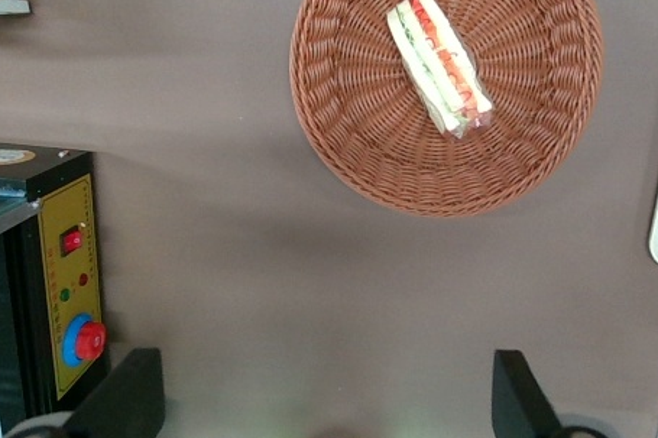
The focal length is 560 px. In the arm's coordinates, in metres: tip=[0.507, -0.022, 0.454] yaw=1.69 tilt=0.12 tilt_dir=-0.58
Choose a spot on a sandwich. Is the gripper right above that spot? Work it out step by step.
Sandwich: pixel (438, 62)
Going straight down, the gripper lands at: (391, 121)
Gap right in the image ≈ 0.045 m
Gap up in the image ≈ 0.064 m
Image right, in the arm's axes = (cos(yaw), sin(yaw)) = (cos(1.69), sin(1.69)) = (-0.119, 0.993)
Image up, in the arm's axes = (-sin(yaw), cos(yaw)) = (-0.993, -0.119)
Move = gap right * image right + gap up * image up = 0.045 * (-0.119, 0.993) + 0.064 * (-0.993, -0.119) = (-0.069, 0.037) m
Goal = tip + move = (0.507, -0.022) + (-0.069, 0.037) = (0.438, 0.015) m
Distance to move = sqrt((-0.069)^2 + 0.037^2) = 0.078 m
Lined up (within 0.02 m)? 0.078 >= 0.02, so no
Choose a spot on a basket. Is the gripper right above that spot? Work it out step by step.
Basket: pixel (342, 126)
Going straight down, the gripper lands at: (391, 121)
Gap right in the image ≈ -0.051 m
Gap up in the image ≈ -0.003 m
Image right, in the arm's axes = (cos(yaw), sin(yaw)) = (cos(1.69), sin(1.69)) = (-0.119, 0.993)
Image up, in the arm's axes = (-sin(yaw), cos(yaw)) = (-0.993, -0.119)
Move = gap right * image right + gap up * image up = -0.051 * (-0.119, 0.993) + (-0.003) * (-0.993, -0.119) = (0.009, -0.050) m
Goal = tip + move = (0.507, -0.022) + (0.009, -0.050) = (0.516, -0.072) m
Distance to move = sqrt(0.009^2 + (-0.050)^2) = 0.051 m
Lined up (within 0.02 m)? 0.051 >= 0.02, so no
